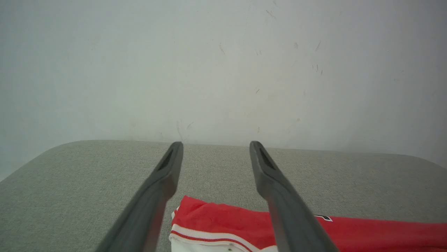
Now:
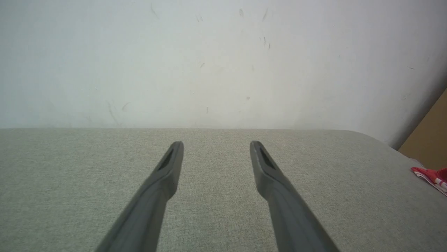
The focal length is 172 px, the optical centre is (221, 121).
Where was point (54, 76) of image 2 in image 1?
[140, 99]
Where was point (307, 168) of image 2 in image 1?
[367, 193]
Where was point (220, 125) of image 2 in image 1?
[270, 145]
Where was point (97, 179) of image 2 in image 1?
[187, 186]
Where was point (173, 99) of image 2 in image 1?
[229, 120]
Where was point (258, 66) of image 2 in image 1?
[310, 91]
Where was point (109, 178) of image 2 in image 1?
[195, 186]
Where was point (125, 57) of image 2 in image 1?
[195, 85]
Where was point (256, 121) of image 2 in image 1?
[306, 143]
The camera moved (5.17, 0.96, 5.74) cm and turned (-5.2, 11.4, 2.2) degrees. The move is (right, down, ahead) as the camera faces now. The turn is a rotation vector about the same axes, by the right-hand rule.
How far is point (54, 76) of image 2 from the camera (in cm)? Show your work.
Same point in image 1: (140, 99)
Lens distortion: too large to triangulate
Depth by eye ≈ 38.8 cm
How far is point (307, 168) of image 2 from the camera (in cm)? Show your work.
Same point in image 1: (367, 193)
Lens distortion: too large to triangulate
Depth by eye ≈ 29.4 cm
